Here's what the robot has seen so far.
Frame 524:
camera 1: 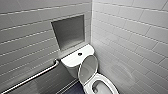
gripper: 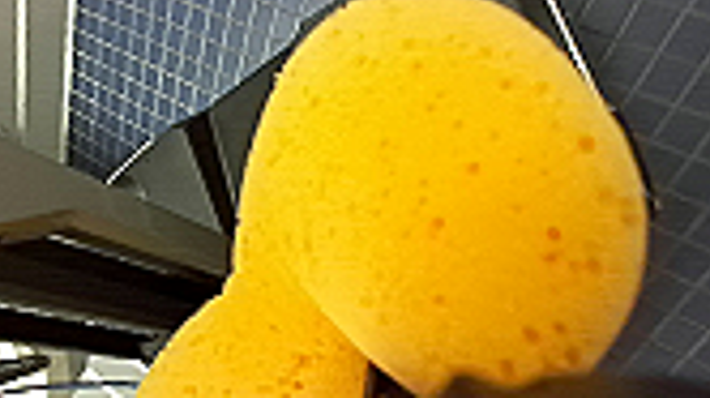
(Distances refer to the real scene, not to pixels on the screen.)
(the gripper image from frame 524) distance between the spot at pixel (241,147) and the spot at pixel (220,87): 354mm.
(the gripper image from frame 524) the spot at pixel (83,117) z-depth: 975mm.
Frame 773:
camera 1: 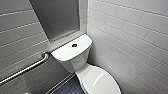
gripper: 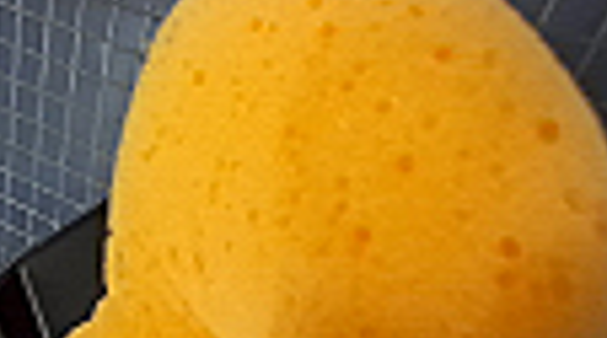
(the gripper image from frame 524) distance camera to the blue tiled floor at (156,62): 831mm.
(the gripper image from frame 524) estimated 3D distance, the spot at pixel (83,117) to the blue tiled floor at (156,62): 325mm.
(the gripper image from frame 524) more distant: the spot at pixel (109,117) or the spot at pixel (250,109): The spot at pixel (109,117).
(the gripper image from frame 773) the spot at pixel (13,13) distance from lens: 639mm.
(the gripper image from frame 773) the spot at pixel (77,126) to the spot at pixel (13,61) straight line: 137mm.
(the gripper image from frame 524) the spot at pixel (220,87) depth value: 781mm.
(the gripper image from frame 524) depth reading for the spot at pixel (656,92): 504mm.
